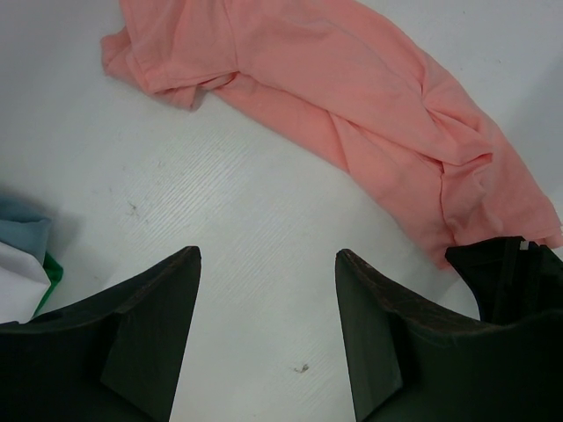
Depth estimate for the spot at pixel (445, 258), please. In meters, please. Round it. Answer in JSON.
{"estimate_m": 0.38}
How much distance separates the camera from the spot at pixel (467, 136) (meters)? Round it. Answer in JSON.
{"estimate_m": 0.36}
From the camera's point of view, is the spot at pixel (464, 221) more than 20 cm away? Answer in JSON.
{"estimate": true}
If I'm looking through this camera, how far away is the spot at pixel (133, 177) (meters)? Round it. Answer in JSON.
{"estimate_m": 0.40}
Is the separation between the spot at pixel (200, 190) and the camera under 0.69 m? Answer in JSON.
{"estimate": true}
